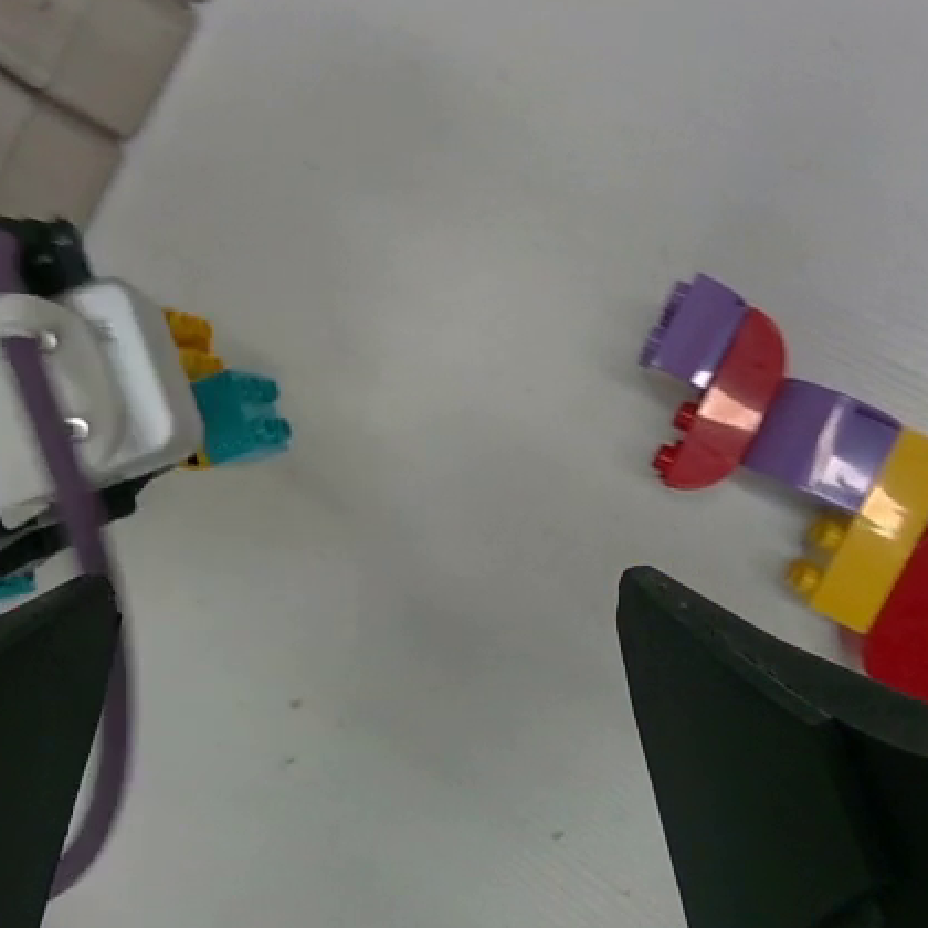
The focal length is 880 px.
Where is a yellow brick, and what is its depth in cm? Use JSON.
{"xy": [884, 531], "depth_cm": 26.9}
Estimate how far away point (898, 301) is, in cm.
30.7
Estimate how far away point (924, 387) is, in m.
0.302
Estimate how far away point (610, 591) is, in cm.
34.5
